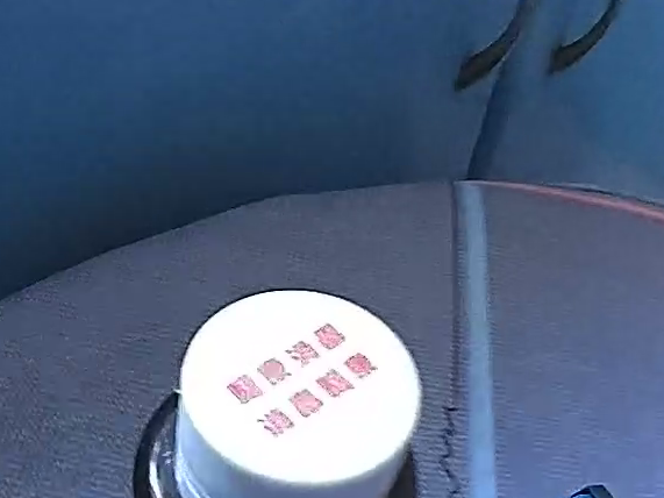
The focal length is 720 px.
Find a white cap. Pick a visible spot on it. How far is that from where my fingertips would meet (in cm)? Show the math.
Where the fingertips would meet: pixel (260, 493), depth: about 13.1 cm
White cap: pixel (299, 395), depth: about 9.0 cm
Forward = object depth - fingertip depth = 9.0 - 13.1 = -4.1 cm
Right of the fingertips: about 0.5 cm
Down from the fingertips: about -2.4 cm
Total distance = sqrt(forward^2 + right^2 + down^2) = sqrt((-4.1)^2 + 0.5^2 + (-2.4)^2) = 4.8 cm
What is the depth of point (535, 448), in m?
0.17
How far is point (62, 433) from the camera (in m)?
0.16
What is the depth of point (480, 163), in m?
0.34
